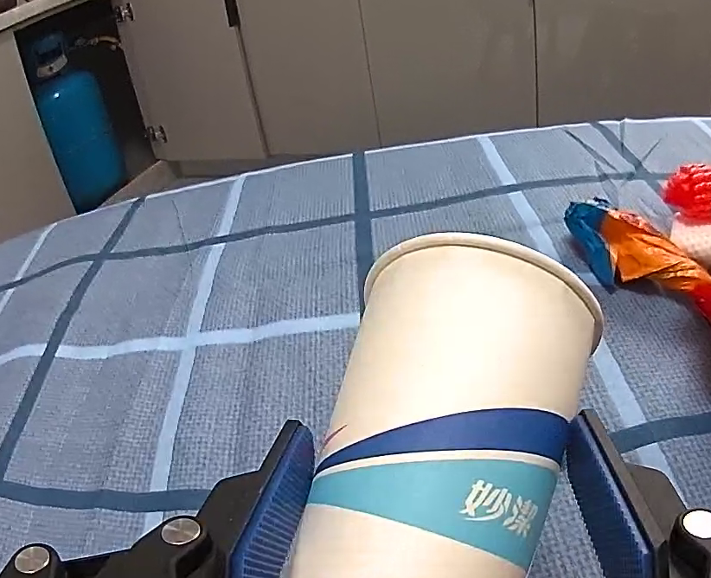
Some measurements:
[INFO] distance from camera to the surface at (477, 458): 9.7 cm
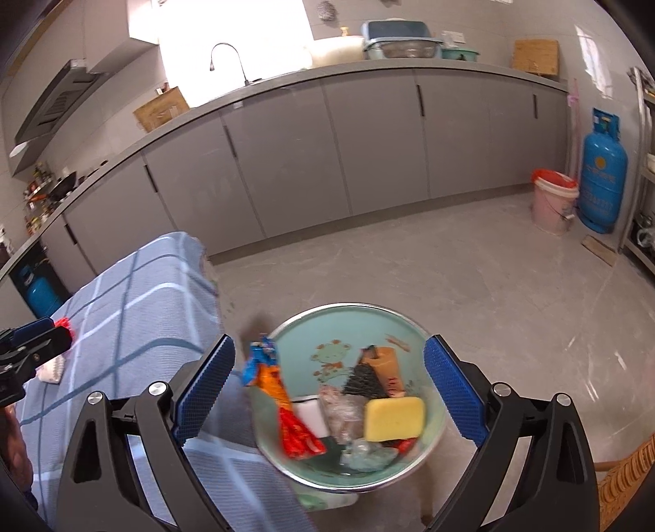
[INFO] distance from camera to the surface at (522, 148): 100.1 cm
